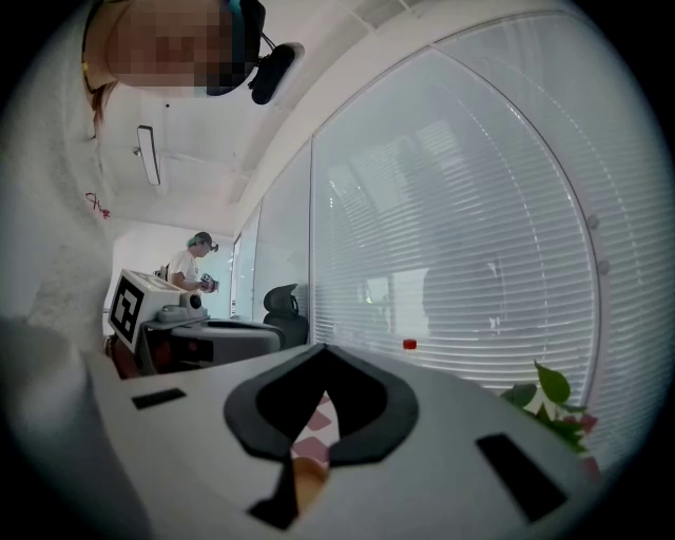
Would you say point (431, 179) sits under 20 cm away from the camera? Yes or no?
No.
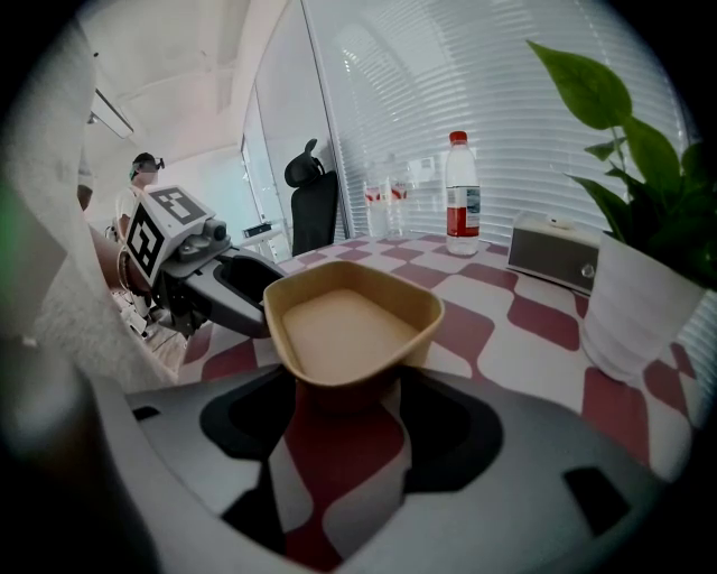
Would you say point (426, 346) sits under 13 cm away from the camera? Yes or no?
Yes.
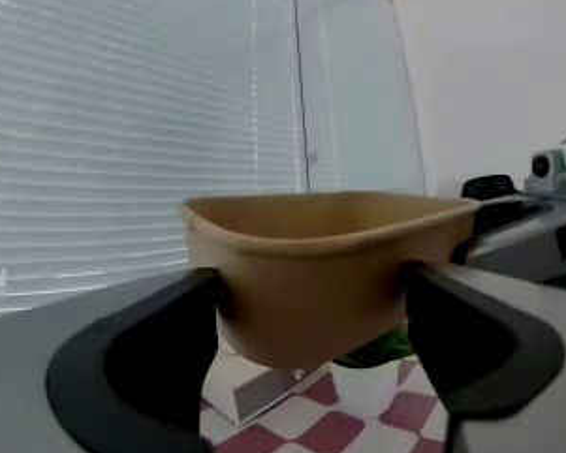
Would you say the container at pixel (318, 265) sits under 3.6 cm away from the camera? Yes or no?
No.
